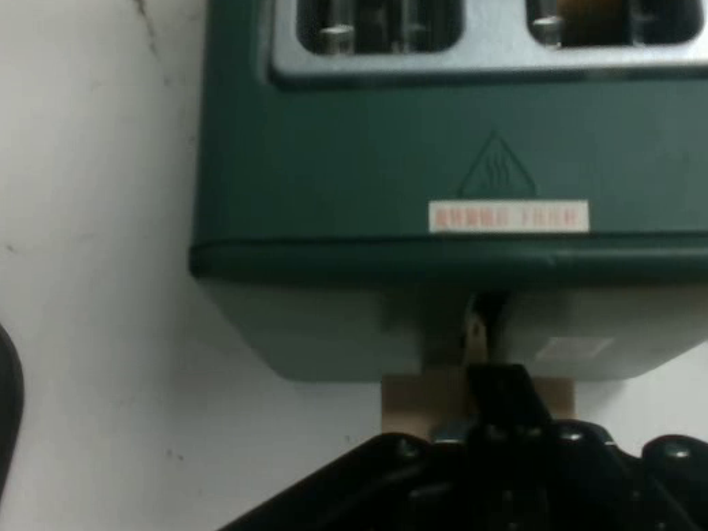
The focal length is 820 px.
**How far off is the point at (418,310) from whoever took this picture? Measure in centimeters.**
approx. 18.5 cm

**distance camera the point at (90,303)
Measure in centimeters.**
approx. 32.5 cm

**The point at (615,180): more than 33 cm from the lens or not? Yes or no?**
no

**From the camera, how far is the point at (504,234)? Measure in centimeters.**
approx. 16.0 cm

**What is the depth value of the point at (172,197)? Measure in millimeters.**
approx. 335 mm

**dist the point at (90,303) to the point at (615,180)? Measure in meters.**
approx. 0.227 m

